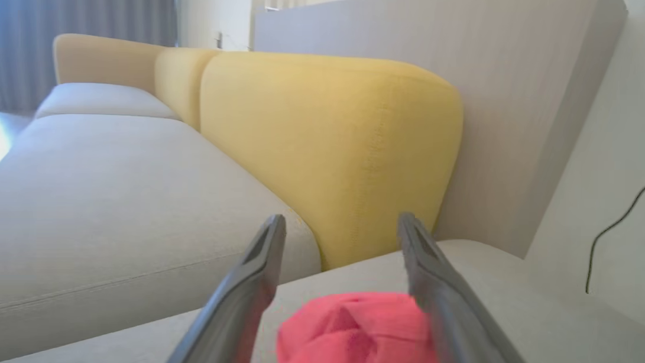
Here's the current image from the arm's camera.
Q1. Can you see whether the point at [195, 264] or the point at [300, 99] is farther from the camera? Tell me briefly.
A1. The point at [300, 99], I'd say.

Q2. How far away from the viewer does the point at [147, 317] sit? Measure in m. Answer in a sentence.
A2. It's about 0.389 metres away.

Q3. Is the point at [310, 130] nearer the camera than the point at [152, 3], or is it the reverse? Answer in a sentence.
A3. The point at [310, 130] is closer.

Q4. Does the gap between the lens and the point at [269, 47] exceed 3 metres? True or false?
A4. false

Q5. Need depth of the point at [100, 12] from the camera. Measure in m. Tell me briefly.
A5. Roughly 2.710 metres from the viewpoint.

